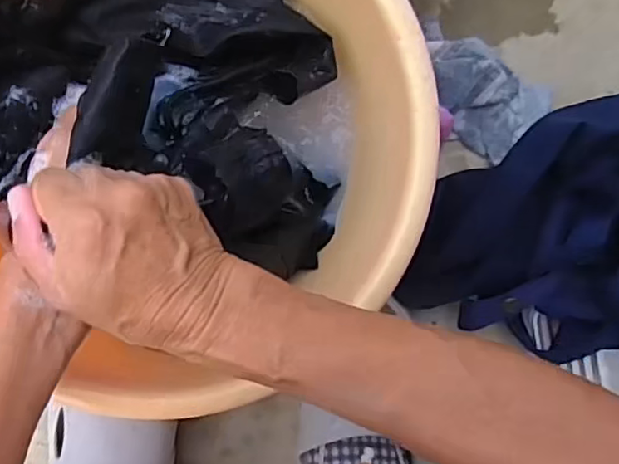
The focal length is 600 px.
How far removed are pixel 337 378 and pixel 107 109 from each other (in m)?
0.19

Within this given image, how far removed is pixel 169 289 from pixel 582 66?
459 mm

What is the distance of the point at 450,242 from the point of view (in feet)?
1.72

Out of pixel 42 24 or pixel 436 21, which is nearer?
pixel 42 24

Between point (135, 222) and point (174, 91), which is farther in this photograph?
point (174, 91)

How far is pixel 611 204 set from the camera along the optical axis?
19.95 inches

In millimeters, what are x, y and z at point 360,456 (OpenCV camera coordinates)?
(38, 183, 513)

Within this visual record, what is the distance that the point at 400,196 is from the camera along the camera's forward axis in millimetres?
425

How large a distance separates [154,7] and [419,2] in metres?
0.23

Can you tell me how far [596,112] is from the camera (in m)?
0.49

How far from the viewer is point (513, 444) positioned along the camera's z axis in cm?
27.7

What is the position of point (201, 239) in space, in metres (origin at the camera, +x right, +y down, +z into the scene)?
(-0.056, 0.004, 0.304)

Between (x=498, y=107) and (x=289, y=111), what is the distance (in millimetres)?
187

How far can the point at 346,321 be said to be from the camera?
0.30m

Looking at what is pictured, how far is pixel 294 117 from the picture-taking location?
486 millimetres

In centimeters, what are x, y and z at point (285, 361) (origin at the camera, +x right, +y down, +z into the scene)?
(-1.3, 6.1, 28.8)

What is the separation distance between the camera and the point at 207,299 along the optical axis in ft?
0.96

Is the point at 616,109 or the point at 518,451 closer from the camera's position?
the point at 518,451

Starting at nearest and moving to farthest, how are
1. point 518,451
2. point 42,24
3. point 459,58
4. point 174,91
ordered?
1. point 518,451
2. point 42,24
3. point 174,91
4. point 459,58

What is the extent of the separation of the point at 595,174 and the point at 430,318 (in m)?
0.18

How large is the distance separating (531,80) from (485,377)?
35.4 centimetres

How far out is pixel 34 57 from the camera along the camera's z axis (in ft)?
1.23

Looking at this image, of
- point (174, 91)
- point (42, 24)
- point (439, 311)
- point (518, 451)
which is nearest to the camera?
point (518, 451)
